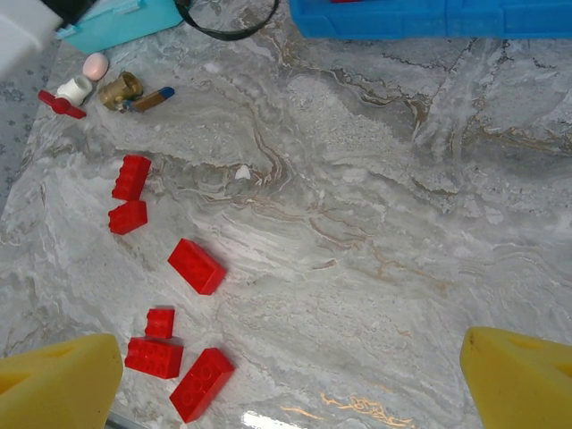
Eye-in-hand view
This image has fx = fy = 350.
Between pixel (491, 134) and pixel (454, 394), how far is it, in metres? Around 0.212 metres.
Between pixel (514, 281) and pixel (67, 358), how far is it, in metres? Around 0.287 metres.
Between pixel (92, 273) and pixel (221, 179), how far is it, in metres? Around 0.235 metres.
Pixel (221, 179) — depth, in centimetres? I'd estimate 41.8 centimetres.
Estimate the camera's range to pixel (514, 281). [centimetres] 26.0 centimetres.
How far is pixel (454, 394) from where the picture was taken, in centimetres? Approximately 25.8 centimetres.
